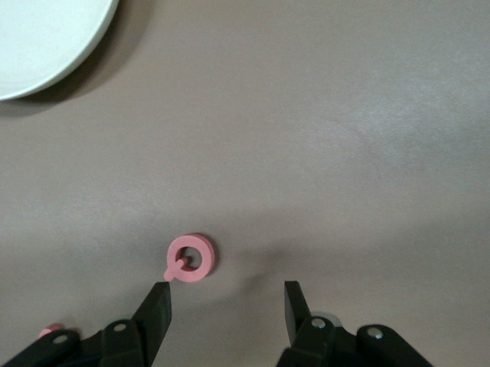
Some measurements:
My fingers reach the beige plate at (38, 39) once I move 14.7 cm to the left, 16.2 cm up and 8.0 cm forward.
